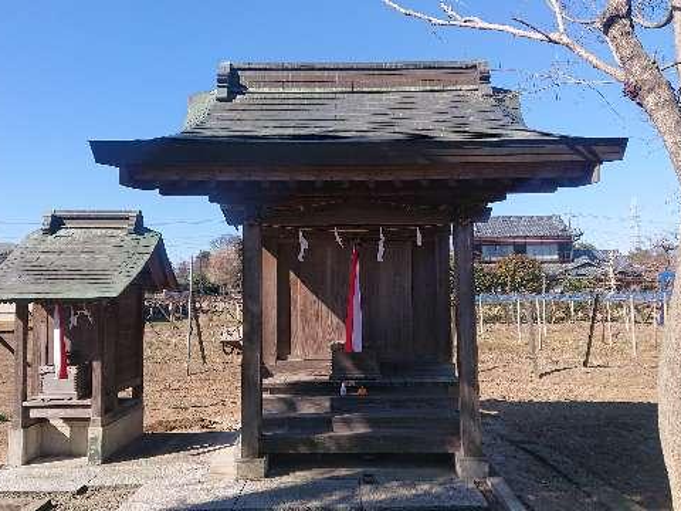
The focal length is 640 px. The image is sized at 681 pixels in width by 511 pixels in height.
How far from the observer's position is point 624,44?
16.4ft

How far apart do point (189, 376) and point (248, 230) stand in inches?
519

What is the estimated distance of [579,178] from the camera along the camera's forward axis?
6.84m

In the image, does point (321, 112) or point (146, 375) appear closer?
point (321, 112)

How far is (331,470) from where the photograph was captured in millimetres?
7791

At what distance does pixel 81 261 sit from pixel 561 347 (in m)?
22.3

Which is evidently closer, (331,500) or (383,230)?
(331,500)

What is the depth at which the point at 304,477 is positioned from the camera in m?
7.45

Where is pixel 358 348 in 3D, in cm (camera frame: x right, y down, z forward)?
(24, 126, 868)

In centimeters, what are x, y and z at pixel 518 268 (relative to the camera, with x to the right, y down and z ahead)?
(1149, 87, 4115)

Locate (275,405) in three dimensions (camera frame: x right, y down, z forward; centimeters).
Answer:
(-87, 201, 862)

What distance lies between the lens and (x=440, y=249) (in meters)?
10.1

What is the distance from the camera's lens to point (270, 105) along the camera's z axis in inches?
329

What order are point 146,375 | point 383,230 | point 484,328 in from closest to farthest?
point 383,230, point 146,375, point 484,328

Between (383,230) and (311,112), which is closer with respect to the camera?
(311,112)

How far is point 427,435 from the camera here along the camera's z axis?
7718 millimetres

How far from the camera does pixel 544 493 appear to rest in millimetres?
7238

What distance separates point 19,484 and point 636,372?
17.0 metres

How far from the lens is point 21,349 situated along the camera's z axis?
29.4 feet

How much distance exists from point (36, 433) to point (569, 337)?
1071 inches

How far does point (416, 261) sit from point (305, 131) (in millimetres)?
3552

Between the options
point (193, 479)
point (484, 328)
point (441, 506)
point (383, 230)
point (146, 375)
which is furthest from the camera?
point (484, 328)

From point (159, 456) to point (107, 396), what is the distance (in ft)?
3.69
